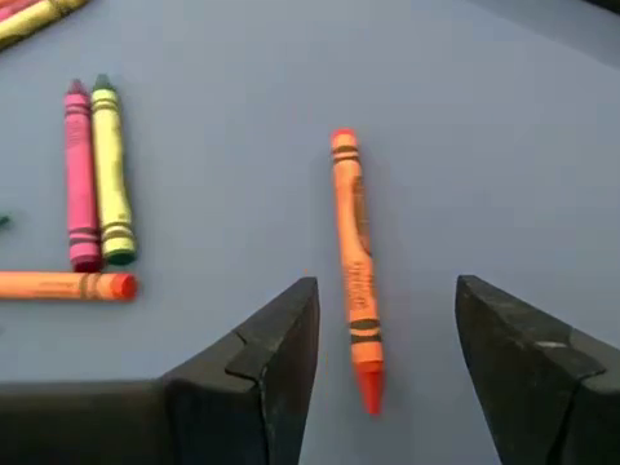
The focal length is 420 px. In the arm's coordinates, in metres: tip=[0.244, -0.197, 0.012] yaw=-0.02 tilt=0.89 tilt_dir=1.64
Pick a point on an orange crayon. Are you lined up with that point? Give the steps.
Orange crayon: pixel (353, 224)
Where the gripper would land if it went straight down: (389, 321)
Offset right in the image ≈ -0.010 m
Offset up in the image ≈ 0.029 m
Image right, in the arm's axes = (cos(yaw), sin(yaw)) = (cos(-0.02), sin(-0.02)) = (1.000, -0.020)
Image up, in the arm's axes = (-sin(yaw), cos(yaw)) = (0.020, 1.000)
Move = offset right * image right + offset up * image up = -0.010 * (1.000, -0.020) + 0.029 * (0.020, 1.000) = (-0.009, 0.029) m
Target = tip + move = (0.244, -0.197) + (-0.009, 0.029) = (0.235, -0.168) m
Distance to move = sqrt((-0.009)^2 + 0.029^2) = 0.030 m
Lined up (within 0.02 m)? 0.030 >= 0.02, so no
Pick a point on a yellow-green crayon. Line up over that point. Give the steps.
Yellow-green crayon: pixel (114, 207)
Where the gripper would land if it went straight down: (389, 321)
Offset right in the image ≈ -0.090 m
Offset up in the image ≈ 0.040 m
Image right, in the arm's axes = (cos(yaw), sin(yaw)) = (cos(-0.02), sin(-0.02)) = (1.000, -0.020)
Image up, in the arm's axes = (-sin(yaw), cos(yaw)) = (0.020, 1.000)
Move = offset right * image right + offset up * image up = -0.090 * (1.000, -0.020) + 0.040 * (0.020, 1.000) = (-0.089, 0.042) m
Target = tip + move = (0.244, -0.197) + (-0.089, 0.042) = (0.155, -0.155) m
Distance to move = sqrt((-0.089)^2 + 0.042^2) = 0.098 m
Lined up before moving (within 0.02 m)? 0.098 >= 0.02, so no
